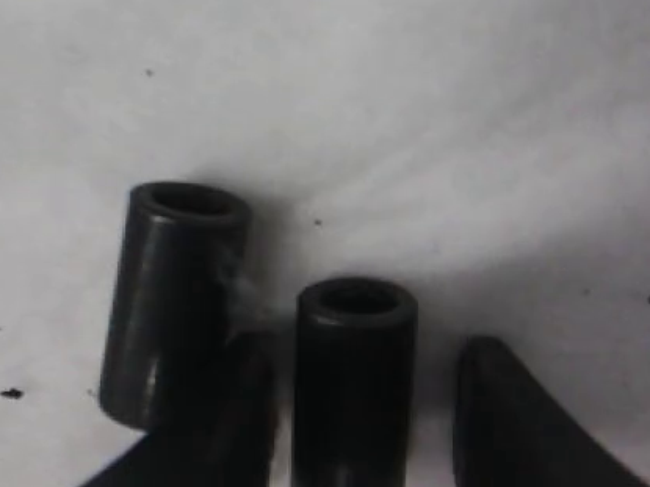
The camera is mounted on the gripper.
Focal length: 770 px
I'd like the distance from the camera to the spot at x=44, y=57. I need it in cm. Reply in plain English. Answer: The spot at x=44, y=57 sits 12.3 cm from the camera.
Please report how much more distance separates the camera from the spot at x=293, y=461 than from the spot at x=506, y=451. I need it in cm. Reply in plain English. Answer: The spot at x=293, y=461 is more remote from the camera than the spot at x=506, y=451 by 2.8 cm.
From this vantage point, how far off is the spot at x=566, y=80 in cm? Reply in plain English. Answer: The z-distance from the camera to the spot at x=566, y=80 is 10.6 cm.
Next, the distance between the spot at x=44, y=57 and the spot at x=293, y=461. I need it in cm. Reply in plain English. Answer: The spot at x=44, y=57 and the spot at x=293, y=461 are 7.3 cm apart.
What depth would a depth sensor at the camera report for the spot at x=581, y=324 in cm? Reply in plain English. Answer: The depth of the spot at x=581, y=324 is 11.5 cm.
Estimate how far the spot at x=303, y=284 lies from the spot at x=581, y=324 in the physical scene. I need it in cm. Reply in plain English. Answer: Between the spot at x=581, y=324 and the spot at x=303, y=284, the distance is 4.4 cm.
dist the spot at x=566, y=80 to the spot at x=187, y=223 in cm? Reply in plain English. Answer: Going straight from the spot at x=566, y=80 to the spot at x=187, y=223 covers 5.7 cm.
